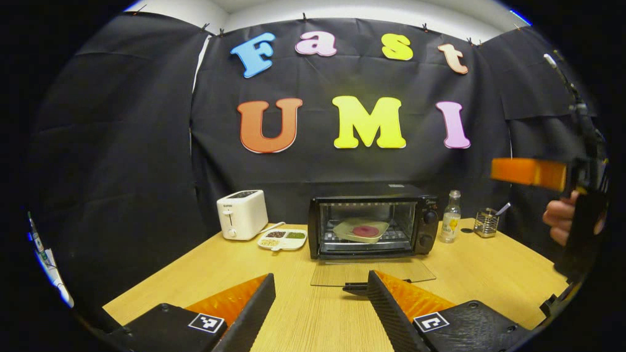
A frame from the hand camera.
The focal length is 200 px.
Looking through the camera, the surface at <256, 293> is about 4 in away.
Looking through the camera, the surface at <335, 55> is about 32 in away.
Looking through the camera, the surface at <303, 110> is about 33 in away.
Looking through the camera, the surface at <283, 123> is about 34 in away.
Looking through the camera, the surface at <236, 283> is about 14 in away.
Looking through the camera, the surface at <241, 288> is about 4 in away.
